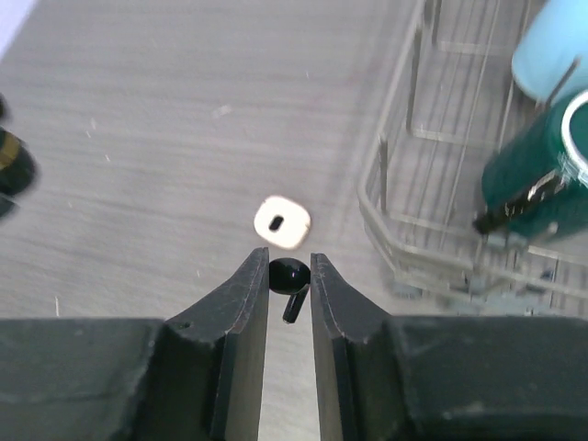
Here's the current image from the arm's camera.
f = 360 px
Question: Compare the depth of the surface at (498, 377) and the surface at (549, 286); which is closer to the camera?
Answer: The surface at (498, 377) is closer.

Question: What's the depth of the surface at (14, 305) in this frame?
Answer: The depth is 40.8 centimetres.

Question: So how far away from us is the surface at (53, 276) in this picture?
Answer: Approximately 41.1 centimetres.

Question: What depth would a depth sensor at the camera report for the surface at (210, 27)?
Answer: I'd estimate 50.2 centimetres.

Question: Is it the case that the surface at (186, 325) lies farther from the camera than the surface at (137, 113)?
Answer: Nope.

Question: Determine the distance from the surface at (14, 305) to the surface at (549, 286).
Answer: Looks like 55.0 centimetres.

